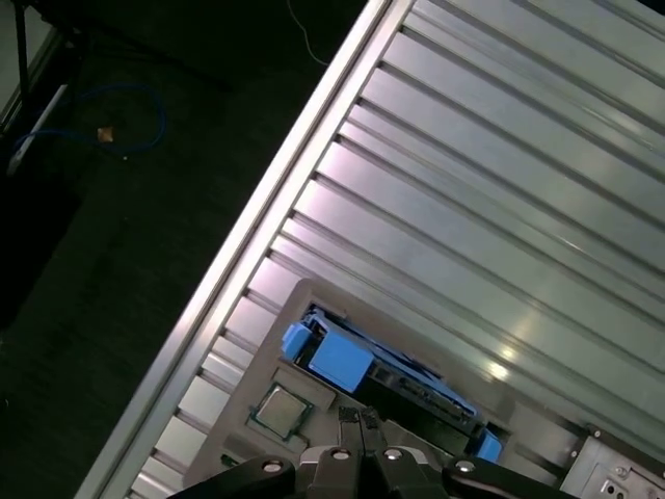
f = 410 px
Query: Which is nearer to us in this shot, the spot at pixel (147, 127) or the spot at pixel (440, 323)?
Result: the spot at pixel (440, 323)
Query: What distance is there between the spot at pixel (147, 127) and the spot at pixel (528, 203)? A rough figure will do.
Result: about 1.12 metres
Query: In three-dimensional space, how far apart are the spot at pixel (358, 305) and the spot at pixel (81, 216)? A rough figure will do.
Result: about 1.10 metres
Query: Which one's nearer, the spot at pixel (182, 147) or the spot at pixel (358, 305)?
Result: the spot at pixel (358, 305)
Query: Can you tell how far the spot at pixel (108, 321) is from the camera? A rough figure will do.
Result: about 1.14 metres
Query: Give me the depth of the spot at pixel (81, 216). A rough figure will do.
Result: about 1.16 metres
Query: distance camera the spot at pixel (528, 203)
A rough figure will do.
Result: about 0.37 metres
